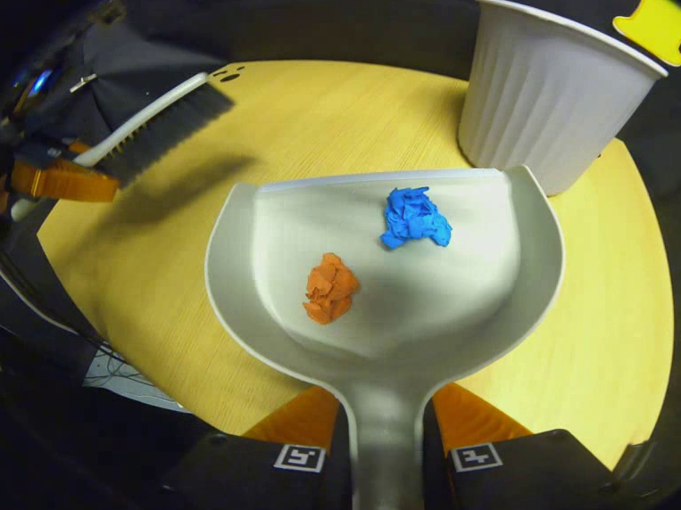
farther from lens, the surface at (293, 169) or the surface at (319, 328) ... surface at (293, 169)
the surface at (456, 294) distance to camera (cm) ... 15.3
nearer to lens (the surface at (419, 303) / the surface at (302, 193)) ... surface at (419, 303)
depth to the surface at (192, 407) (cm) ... 15.8
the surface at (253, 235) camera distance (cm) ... 19.3
